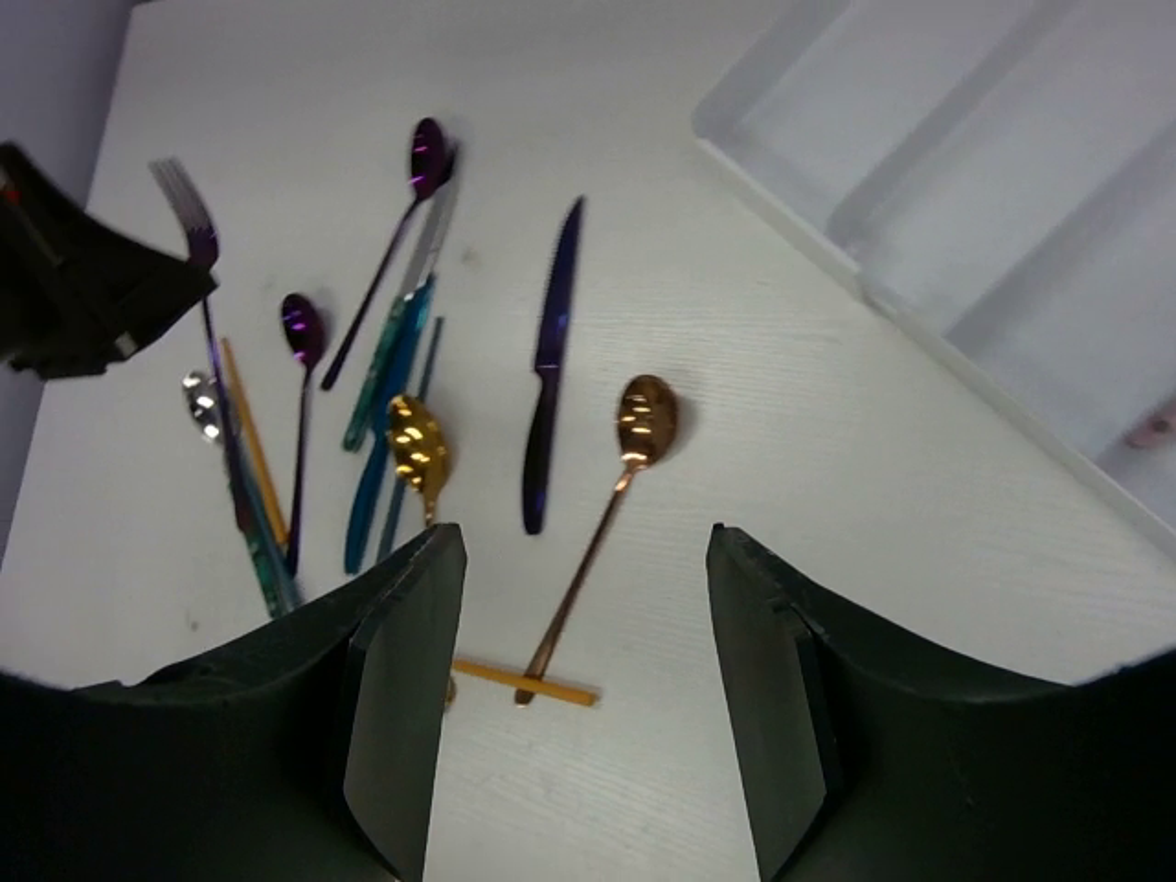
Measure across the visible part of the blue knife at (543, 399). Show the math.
Physical size ≈ 20.2 cm
Edge pixels: (527, 531), (567, 214)
Size in pixels = √((567 - 527)² + (531 - 214)²) = 320 px
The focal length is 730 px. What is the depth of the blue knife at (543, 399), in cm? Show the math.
Distance = focal length × physical size / size in pixels = 730 × 20.2 / 320 = 46.1 cm
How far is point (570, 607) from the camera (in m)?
0.421
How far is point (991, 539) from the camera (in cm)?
33.5
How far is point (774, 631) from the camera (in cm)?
9.2
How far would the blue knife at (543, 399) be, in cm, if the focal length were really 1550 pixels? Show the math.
Distance = focal length × physical size / size in pixels = 1550 × 20.2 / 320 = 97.8 cm
